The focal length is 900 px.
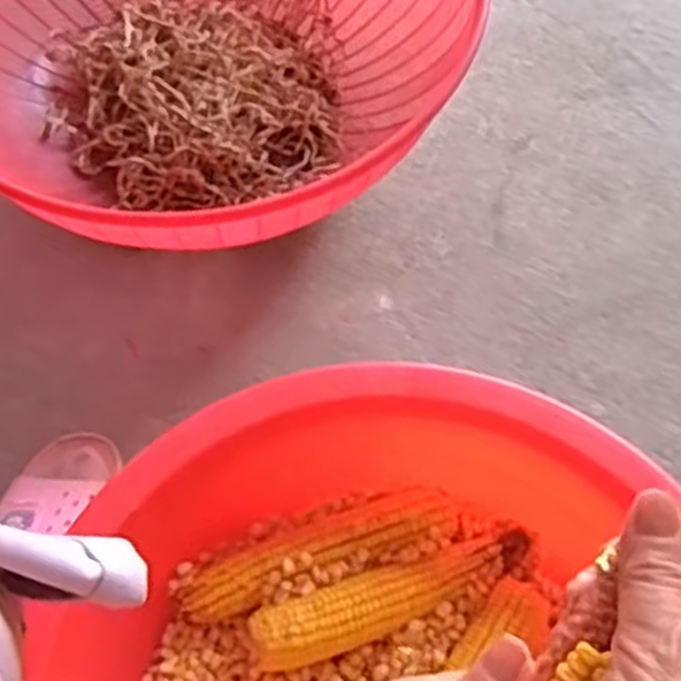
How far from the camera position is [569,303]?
91.7cm

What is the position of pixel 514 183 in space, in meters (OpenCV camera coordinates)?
(0.193, -0.175, 0.991)

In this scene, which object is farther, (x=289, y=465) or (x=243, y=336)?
(x=243, y=336)

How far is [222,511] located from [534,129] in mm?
570

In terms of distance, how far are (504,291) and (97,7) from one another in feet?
2.046

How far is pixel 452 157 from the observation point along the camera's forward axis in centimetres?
101.3

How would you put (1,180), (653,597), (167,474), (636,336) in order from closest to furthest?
(653,597) → (167,474) → (1,180) → (636,336)

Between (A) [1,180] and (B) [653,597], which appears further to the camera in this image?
(A) [1,180]

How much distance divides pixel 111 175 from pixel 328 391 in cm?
41.9

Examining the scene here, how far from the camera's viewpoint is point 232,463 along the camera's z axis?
0.763m

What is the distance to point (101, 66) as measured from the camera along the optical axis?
1.003 m

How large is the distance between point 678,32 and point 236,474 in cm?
78.5

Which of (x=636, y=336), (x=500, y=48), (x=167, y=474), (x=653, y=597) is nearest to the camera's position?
(x=653, y=597)

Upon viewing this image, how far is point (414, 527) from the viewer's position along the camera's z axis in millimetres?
742

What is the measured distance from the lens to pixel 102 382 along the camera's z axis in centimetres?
86.8

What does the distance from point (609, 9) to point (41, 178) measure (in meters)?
0.736

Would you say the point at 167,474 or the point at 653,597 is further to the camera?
the point at 167,474

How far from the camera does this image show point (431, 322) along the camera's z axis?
35.66 inches

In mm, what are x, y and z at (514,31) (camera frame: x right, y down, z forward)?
(222, -394, 1118)

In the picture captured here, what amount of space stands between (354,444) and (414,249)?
0.256 metres

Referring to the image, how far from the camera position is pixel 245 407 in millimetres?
693

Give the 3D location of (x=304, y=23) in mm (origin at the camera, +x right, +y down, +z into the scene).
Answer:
(-44, -387, 1062)

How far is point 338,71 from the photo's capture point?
1035mm
